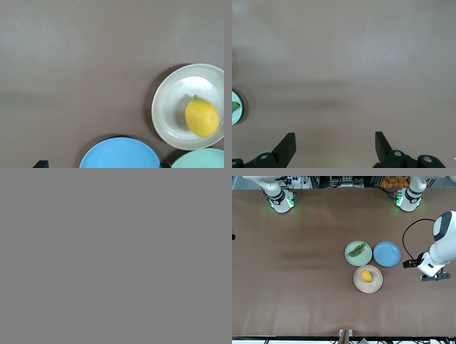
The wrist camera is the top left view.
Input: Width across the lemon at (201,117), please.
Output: Around 0.074 m, I'd say.
